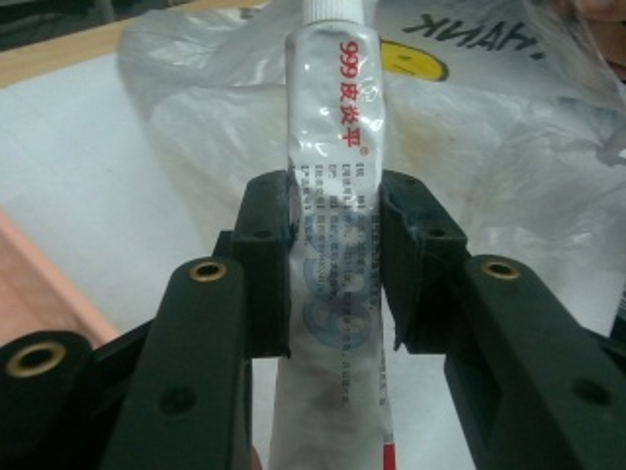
Is the spot at pixel (96, 20) further back in the scene than the spot at pixel (345, 357)? Answer: Yes.
From this vantage point, how far off is the spot at pixel (229, 196)? Answer: 31.1 cm.
Does the spot at pixel (488, 275) appear closer to the camera than the spot at pixel (315, 108) in this picture? Answer: Yes.
